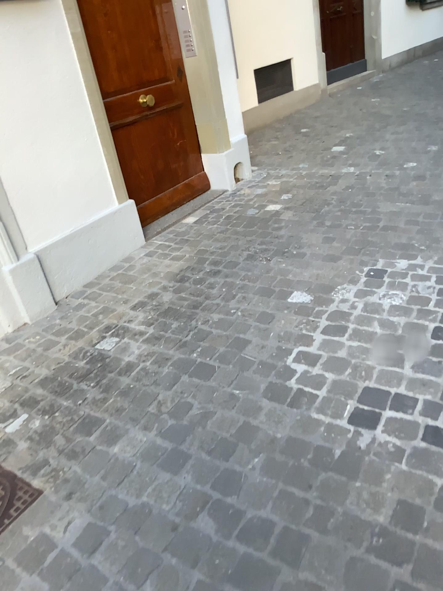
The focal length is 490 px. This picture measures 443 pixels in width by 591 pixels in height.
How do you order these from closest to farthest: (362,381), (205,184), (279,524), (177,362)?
(279,524), (362,381), (177,362), (205,184)

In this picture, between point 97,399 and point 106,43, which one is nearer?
point 97,399

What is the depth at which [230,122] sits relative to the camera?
12.9ft

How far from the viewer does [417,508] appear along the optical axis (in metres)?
1.33

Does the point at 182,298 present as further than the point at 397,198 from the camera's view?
No

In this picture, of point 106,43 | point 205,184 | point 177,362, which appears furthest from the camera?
point 205,184

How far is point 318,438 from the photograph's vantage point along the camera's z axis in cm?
159

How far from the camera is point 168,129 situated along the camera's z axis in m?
3.62

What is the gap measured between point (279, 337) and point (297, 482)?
0.76 m

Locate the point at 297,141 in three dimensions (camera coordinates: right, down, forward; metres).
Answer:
(0.79, -1.51, 4.98)

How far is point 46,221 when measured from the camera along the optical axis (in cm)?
262

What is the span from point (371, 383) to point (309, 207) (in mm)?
1829

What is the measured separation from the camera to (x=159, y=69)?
3.46 m

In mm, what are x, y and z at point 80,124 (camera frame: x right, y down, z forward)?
(-782, -921, 2740)

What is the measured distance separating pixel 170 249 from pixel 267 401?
158 centimetres

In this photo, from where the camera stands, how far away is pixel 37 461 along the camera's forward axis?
173 cm

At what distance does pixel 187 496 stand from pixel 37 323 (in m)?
1.49

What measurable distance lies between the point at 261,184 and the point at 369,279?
182 cm

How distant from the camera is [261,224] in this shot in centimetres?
325

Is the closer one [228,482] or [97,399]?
[228,482]

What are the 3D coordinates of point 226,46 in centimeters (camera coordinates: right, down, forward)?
(4, -186, 375)

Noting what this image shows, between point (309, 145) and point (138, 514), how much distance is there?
160 inches

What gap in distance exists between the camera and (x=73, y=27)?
2.61m
